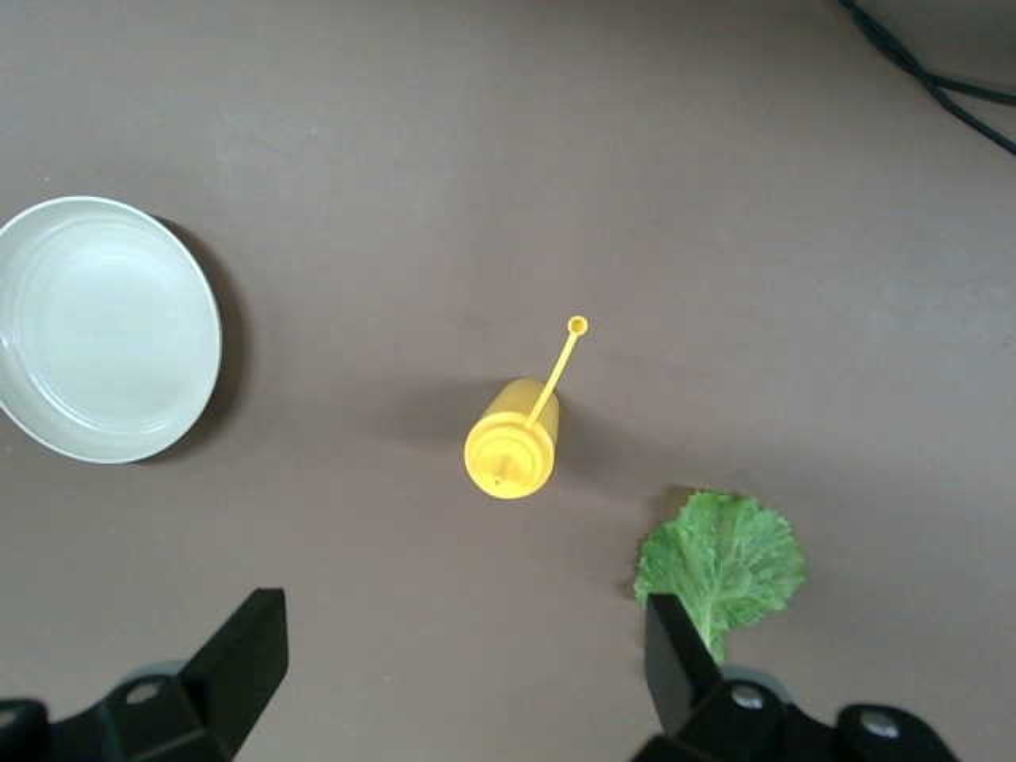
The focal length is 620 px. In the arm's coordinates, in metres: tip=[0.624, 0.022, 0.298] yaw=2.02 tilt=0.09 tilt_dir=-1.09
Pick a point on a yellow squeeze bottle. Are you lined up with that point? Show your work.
Yellow squeeze bottle: at (510, 445)
Going straight down, the gripper lands at: (513, 468)
Error right in the image ~ -0.001 m
Error up in the image ~ 0.011 m
Image right, in the arm's axes = (cos(yaw), sin(yaw)) = (cos(2.02), sin(2.02)) = (-0.434, 0.901)
Image up, in the arm's axes = (-sin(yaw), cos(yaw)) = (-0.901, -0.434)
Move = error right * image right + error up * image up = -0.001 * (-0.434, 0.901) + 0.011 * (-0.901, -0.434) = (-0.009, -0.006) m
Goal = tip + move = (0.624, 0.022) + (-0.009, -0.006) = (0.615, 0.016) m
Length of the move = sqrt((-0.009)**2 + (-0.006)**2) = 0.011 m
Lined up (within 0.02 m)? 0.011 < 0.02, so yes
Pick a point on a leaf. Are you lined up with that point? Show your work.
Leaf: at (727, 556)
Going straight down, the gripper lands at: (513, 468)
Error right in the image ~ 0.145 m
Error up in the image ~ -0.101 m
Image right, in the arm's axes = (cos(yaw), sin(yaw)) = (cos(2.02), sin(2.02)) = (-0.434, 0.901)
Image up, in the arm's axes = (-sin(yaw), cos(yaw)) = (-0.901, -0.434)
Move = error right * image right + error up * image up = 0.145 * (-0.434, 0.901) + (-0.101) * (-0.901, -0.434) = (0.028, 0.174) m
Goal = tip + move = (0.624, 0.022) + (0.028, 0.174) = (0.652, 0.196) m
Length of the move = sqrt(0.028**2 + 0.174**2) = 0.176 m
Lined up (within 0.02 m)? 0.176 >= 0.02, so no
